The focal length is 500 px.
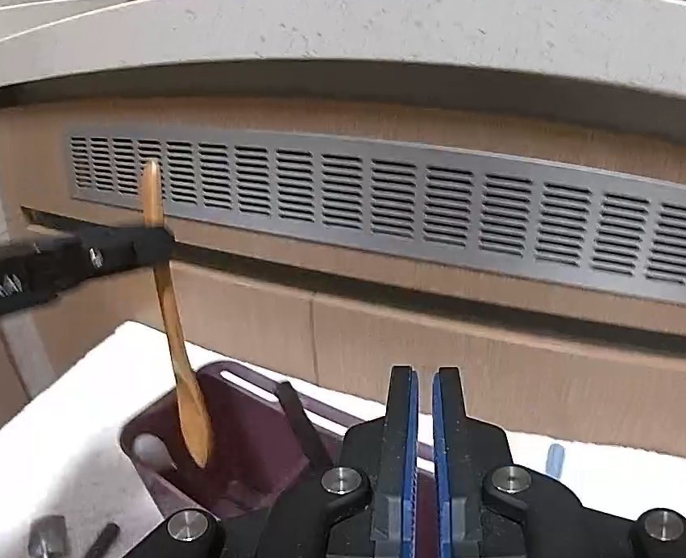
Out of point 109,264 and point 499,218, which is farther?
point 499,218

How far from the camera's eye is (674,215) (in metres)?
0.250

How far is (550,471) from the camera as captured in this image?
32.8 centimetres

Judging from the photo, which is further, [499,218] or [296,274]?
[296,274]

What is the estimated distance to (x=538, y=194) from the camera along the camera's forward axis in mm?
284

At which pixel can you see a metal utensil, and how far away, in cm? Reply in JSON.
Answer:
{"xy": [47, 546], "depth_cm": 27.6}

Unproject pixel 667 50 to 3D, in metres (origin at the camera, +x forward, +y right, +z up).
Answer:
(0.194, 0.163, 0.118)

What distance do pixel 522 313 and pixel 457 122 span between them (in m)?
0.146

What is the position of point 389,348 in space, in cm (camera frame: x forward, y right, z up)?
(38.9, 3.6, -5.5)

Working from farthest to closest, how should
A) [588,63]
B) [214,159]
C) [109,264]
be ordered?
[214,159]
[588,63]
[109,264]

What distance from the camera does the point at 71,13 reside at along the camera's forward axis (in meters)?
0.574

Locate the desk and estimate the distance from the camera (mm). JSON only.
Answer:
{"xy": [89, 433], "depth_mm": 378}

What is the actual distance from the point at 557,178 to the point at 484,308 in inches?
4.59

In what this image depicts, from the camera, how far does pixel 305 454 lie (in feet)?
0.852

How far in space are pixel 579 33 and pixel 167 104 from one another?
12.30 inches

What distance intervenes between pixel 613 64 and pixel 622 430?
0.900 ft

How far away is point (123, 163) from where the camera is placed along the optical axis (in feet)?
1.390

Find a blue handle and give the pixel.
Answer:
(555, 465)

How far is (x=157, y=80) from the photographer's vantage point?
368 mm

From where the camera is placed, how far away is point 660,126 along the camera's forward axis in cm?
23.3

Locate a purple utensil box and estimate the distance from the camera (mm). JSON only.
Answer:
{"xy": [243, 465], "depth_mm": 317}
